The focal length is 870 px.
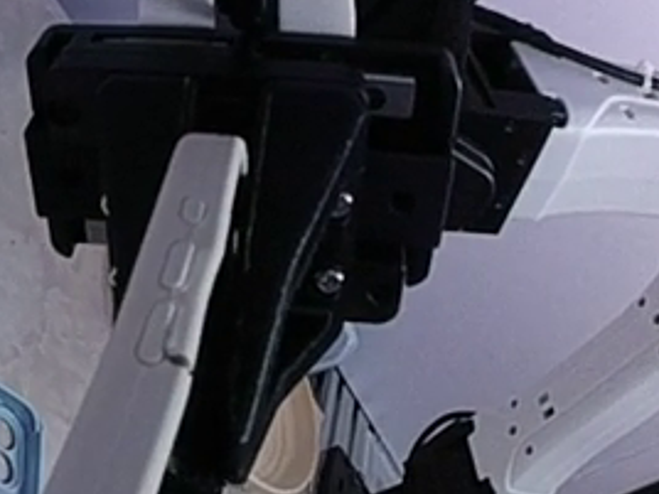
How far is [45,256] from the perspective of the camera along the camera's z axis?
0.459 meters

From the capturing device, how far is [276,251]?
0.158m

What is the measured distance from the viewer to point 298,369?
0.604 feet

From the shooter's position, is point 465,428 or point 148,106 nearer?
point 148,106

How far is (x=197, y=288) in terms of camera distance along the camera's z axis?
11.3 centimetres

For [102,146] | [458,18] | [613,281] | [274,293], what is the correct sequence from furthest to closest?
[613,281], [458,18], [102,146], [274,293]

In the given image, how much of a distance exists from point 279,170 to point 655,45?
601 millimetres

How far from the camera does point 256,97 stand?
181mm

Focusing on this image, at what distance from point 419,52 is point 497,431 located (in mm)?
410

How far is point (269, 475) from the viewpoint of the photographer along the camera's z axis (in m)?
0.565

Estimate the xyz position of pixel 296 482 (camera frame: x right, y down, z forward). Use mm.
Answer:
(-19, 157, 568)

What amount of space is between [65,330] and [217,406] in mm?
327

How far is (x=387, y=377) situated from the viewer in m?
0.813

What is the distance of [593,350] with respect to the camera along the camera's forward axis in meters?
0.530

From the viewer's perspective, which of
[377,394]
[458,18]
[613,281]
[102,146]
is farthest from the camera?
[377,394]

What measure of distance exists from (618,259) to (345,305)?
0.591 meters

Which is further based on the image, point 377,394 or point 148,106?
point 377,394

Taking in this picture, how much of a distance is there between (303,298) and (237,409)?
0.055 meters

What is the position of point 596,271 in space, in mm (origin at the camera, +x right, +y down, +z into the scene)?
(239, 21, 754)

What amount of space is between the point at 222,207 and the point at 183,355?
36 millimetres

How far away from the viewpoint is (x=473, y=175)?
0.974ft

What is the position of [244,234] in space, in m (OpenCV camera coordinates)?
(-0.015, -0.002, 0.158)

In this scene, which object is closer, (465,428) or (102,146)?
(102,146)
